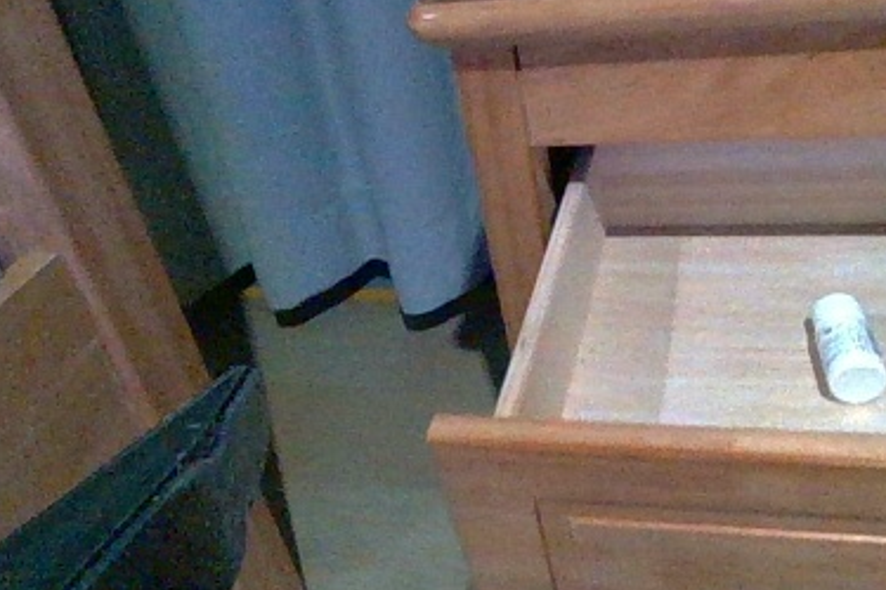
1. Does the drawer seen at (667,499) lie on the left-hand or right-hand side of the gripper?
right
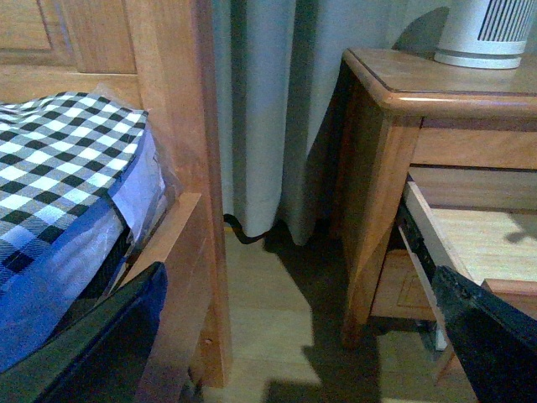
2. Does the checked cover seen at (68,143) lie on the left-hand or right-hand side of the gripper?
left
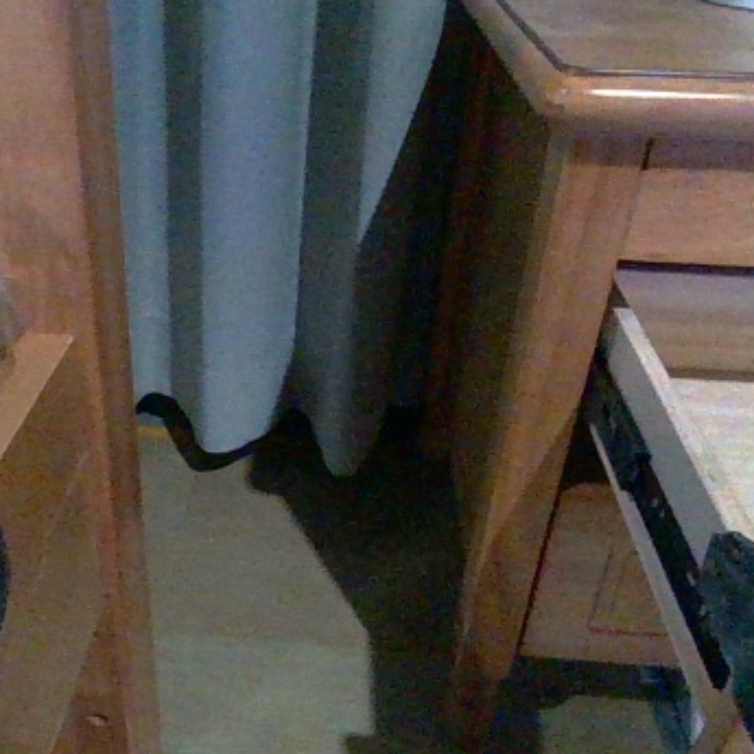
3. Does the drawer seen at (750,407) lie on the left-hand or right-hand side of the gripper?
right
